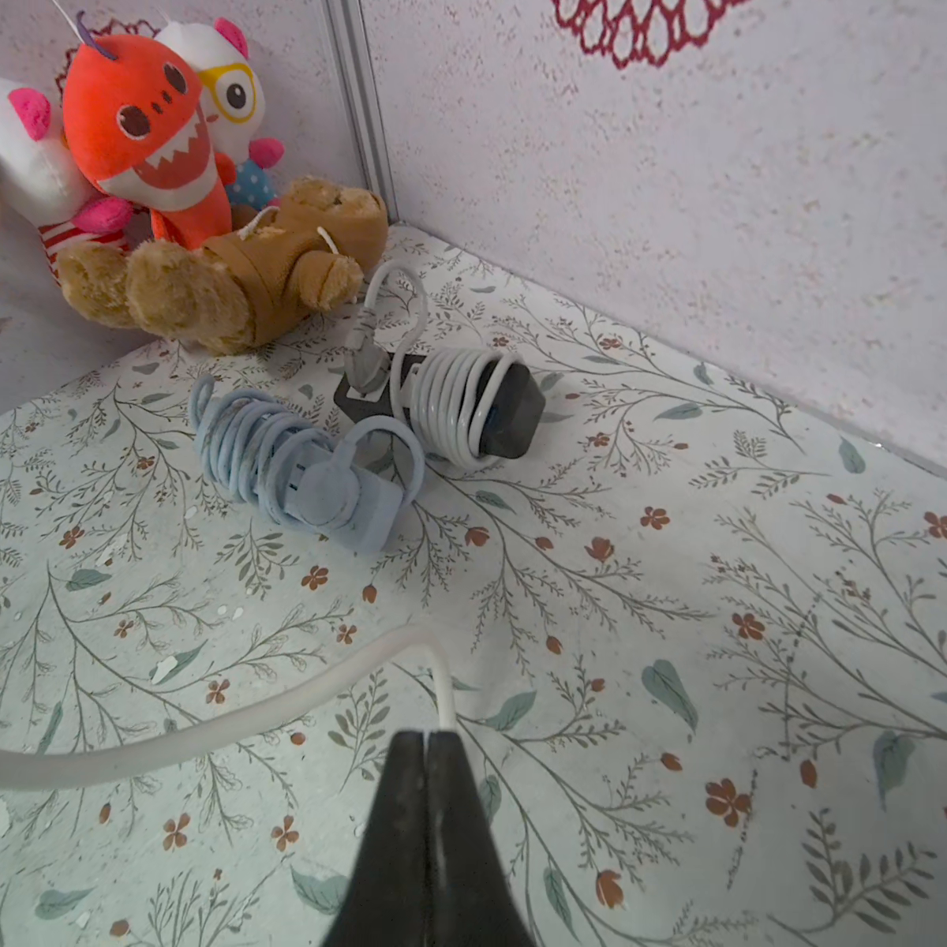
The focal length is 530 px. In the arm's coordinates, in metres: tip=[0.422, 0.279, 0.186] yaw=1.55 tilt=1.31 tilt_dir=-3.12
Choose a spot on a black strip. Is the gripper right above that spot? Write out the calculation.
Black strip: at (462, 405)
Spot straight below the gripper: (496, 944)
Gap right in the image: about 0.005 m, ignoring height (the point only appears left of the landing spot because of the viewpoint)
Gap up in the image: about 0.234 m
Image right, in the arm's axes = (cos(yaw), sin(yaw)) = (cos(1.55), sin(1.55)) = (0.021, 1.000)
Image up, in the arm's axes = (-sin(yaw), cos(yaw)) = (-1.000, 0.021)
Move = gap right * image right + gap up * image up = 0.005 * (0.021, 1.000) + 0.234 * (-1.000, 0.021) = (-0.234, 0.010) m
Target = tip + move = (0.422, 0.279) + (-0.234, 0.010) = (0.188, 0.289) m
Distance to move = sqrt((-0.234)^2 + 0.010^2) = 0.234 m
Lined up (within 0.02 m)? 0.234 >= 0.02, so no
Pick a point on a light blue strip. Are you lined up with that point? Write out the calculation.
Light blue strip: at (299, 476)
Spot straight below the gripper: (496, 944)
Gap right in the image: about -0.103 m
Gap up in the image: about 0.213 m
Image right, in the arm's axes = (cos(yaw), sin(yaw)) = (cos(1.55), sin(1.55)) = (0.021, 1.000)
Image up, in the arm's axes = (-sin(yaw), cos(yaw)) = (-1.000, 0.021)
Move = gap right * image right + gap up * image up = -0.103 * (0.021, 1.000) + 0.213 * (-1.000, 0.021) = (-0.215, -0.099) m
Target = tip + move = (0.422, 0.279) + (-0.215, -0.099) = (0.207, 0.180) m
Distance to move = sqrt((-0.215)^2 + (-0.099)^2) = 0.237 m
Lined up (within 0.02 m)? 0.237 >= 0.02, so no
